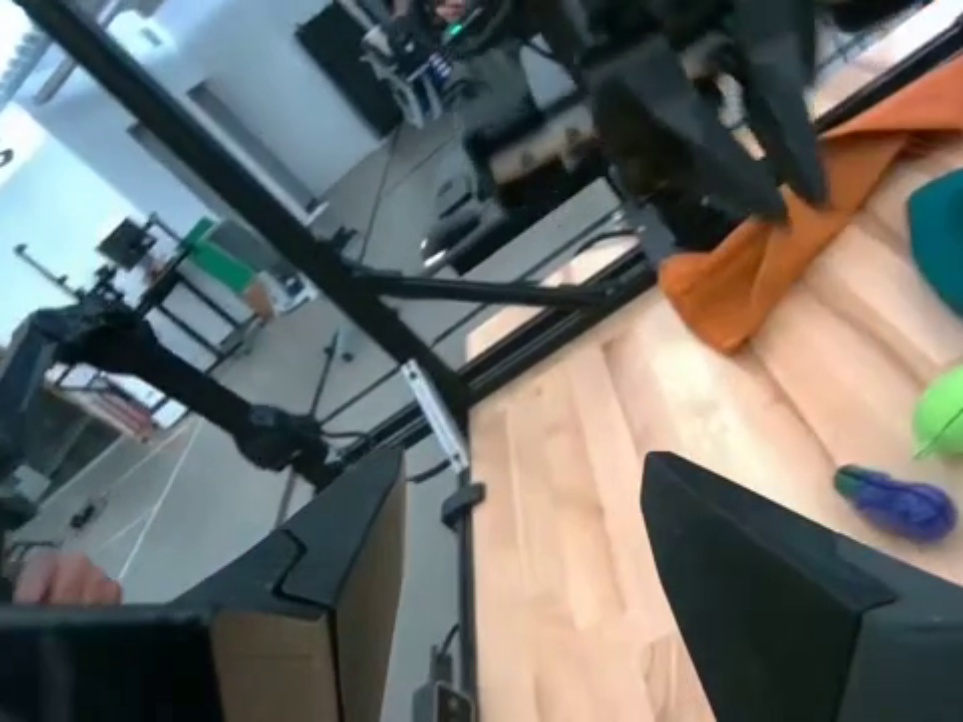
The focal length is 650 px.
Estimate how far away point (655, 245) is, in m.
0.78
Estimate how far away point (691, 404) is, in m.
0.60
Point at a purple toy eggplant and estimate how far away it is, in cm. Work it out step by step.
Location: (909, 508)
Edges: (887, 531), (900, 482)
Span in pixels = √((900 - 887)² + (531 - 482)²) = 51 px
Actual span ≈ 3.1 cm
Distance from the camera = focal length · actual span / span in pixels = 650 · 3.1 / 51 = 39.5 cm
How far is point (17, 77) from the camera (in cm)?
487.2
